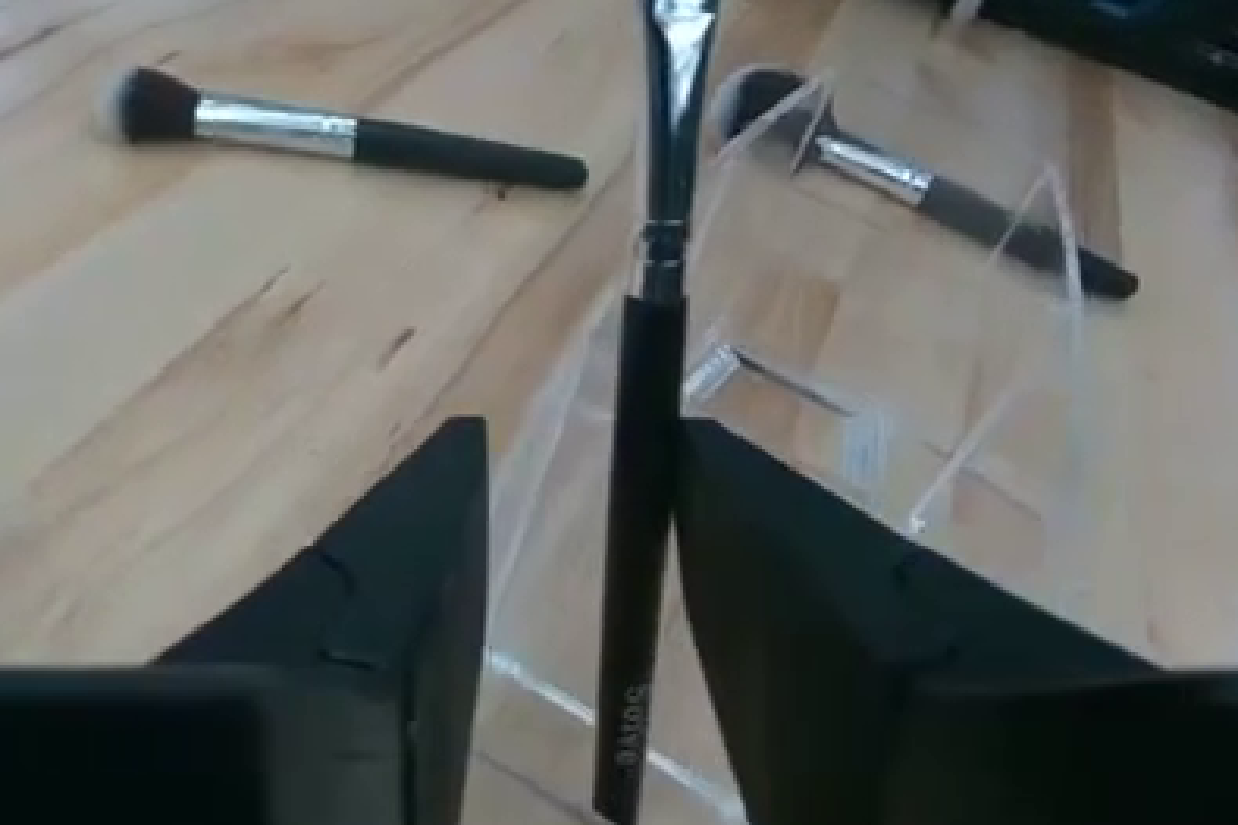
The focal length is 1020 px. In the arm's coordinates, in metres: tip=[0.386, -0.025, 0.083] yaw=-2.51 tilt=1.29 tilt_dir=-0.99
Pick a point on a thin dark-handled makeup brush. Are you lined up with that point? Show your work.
Thin dark-handled makeup brush: at (647, 315)
Where the gripper would land if lowered straight down: (589, 469)
Error right in the picture: about 0.001 m
Error up in the picture: about 0.002 m
Picture right, in the arm's axes = (cos(yaw), sin(yaw)) = (cos(-2.51), sin(-2.51)) = (-0.807, -0.590)
Picture up, in the arm's axes = (-sin(yaw), cos(yaw)) = (0.590, -0.807)
Move = error right * picture right + error up * picture up = 0.001 * (-0.807, -0.590) + 0.002 * (0.590, -0.807) = (0.000, -0.002) m
Goal = tip + move = (0.386, -0.025) + (0.000, -0.002) = (0.386, -0.027) m
Distance to move = sqrt(0.000^2 + (-0.002)^2) = 0.002 m
Lined up (within 0.02 m)? 0.002 < 0.02, so yes
